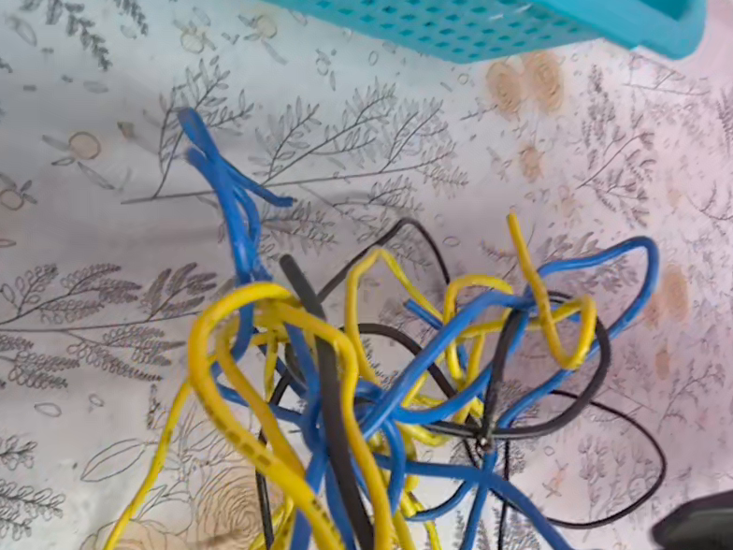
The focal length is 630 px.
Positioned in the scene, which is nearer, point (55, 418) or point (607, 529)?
point (55, 418)

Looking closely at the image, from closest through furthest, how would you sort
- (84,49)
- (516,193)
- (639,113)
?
(84,49), (516,193), (639,113)

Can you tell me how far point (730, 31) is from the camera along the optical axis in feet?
1.196

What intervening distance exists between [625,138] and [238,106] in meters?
0.289

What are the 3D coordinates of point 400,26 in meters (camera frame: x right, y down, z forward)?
(0.015, -0.093, 0.270)

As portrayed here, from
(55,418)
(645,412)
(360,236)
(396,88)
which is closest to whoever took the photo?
(55,418)

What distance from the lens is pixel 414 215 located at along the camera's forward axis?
29.1 centimetres

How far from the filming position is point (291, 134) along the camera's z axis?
25.6 cm

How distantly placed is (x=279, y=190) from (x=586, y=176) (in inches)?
8.72

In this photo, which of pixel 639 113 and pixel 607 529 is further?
pixel 639 113

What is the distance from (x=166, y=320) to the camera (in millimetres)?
212

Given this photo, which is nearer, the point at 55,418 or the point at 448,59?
the point at 55,418

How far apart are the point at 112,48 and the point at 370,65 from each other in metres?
0.111

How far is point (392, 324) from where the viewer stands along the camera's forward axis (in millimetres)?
272

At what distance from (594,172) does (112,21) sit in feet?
0.937

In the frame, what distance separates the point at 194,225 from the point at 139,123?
0.035 meters

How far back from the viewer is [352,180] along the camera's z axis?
0.271 metres

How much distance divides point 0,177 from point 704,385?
1.496 ft

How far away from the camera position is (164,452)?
20.0cm

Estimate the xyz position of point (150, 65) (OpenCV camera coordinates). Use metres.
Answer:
(-0.072, -0.063, 0.225)

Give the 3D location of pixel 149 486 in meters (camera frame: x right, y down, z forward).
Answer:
(-0.068, 0.063, 0.196)

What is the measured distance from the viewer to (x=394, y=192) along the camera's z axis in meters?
0.286

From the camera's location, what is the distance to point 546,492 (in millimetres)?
319
